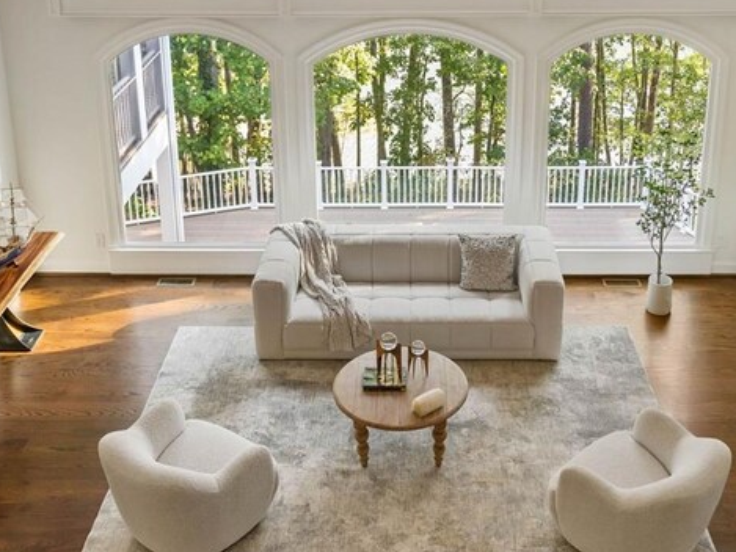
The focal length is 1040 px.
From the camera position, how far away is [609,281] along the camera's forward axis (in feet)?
28.2

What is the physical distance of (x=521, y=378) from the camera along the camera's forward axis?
6.84m

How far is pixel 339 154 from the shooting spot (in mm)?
8739

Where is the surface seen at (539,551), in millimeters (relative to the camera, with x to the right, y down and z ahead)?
(846, 1363, 5108)

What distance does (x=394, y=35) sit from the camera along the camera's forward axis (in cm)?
819

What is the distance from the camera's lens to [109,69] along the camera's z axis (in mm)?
8372

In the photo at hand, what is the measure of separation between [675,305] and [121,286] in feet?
14.7

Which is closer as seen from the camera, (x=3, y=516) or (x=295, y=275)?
(x=3, y=516)

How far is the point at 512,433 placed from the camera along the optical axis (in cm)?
619

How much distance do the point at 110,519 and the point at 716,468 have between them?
10.00 feet

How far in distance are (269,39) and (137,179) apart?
1.87m

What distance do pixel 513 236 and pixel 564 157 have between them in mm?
1489

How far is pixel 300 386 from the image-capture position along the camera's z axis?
22.3ft

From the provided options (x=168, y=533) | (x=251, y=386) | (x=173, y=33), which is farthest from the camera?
(x=173, y=33)

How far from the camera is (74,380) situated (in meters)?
7.01

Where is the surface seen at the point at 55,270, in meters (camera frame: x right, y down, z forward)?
(-2.63, -0.05, 8.89)

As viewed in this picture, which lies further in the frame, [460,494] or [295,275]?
[295,275]

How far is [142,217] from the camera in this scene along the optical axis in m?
9.49

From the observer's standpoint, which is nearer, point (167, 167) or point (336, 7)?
point (336, 7)

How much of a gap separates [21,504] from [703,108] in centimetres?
590

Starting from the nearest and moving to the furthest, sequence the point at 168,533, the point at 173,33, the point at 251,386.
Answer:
the point at 168,533 < the point at 251,386 < the point at 173,33

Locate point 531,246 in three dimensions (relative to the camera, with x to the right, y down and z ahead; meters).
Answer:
(1.16, -0.21, 7.34)

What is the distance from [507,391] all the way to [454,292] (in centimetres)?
98
